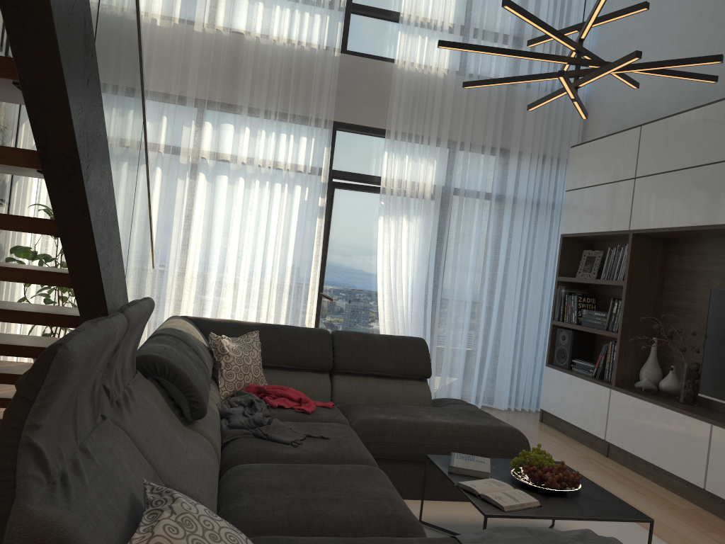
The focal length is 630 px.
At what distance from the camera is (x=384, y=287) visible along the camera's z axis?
5546mm

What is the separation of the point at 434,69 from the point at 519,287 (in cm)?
216

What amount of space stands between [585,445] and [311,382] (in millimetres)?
2451

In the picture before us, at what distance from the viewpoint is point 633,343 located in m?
4.67

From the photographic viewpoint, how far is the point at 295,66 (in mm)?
5429

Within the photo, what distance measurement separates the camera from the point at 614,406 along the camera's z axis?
15.1 feet

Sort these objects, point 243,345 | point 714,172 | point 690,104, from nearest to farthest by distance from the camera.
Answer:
point 243,345
point 714,172
point 690,104

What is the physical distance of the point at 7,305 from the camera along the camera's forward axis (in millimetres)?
2502

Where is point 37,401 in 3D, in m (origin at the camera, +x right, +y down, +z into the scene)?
(-0.56, 0.22, 1.07)

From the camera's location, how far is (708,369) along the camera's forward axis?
13.2ft

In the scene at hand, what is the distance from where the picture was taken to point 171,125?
17.1 ft

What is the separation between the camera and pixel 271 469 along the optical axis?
231 centimetres

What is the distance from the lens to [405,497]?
10.7 feet

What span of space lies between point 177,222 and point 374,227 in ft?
6.04

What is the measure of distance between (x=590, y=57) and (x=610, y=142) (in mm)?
2537

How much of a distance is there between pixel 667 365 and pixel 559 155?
2.37 m

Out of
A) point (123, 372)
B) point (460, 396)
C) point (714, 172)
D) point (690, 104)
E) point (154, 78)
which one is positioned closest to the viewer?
point (123, 372)

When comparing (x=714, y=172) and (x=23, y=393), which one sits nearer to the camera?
(x=23, y=393)

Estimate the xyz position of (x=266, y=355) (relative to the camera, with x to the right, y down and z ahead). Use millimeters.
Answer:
(-580, 503, 3798)

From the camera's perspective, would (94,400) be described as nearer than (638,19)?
Yes

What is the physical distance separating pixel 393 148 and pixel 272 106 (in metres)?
1.12

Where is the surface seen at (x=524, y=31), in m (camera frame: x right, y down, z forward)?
(1.52, -2.26, 5.91)

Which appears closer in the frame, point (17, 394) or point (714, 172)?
point (17, 394)
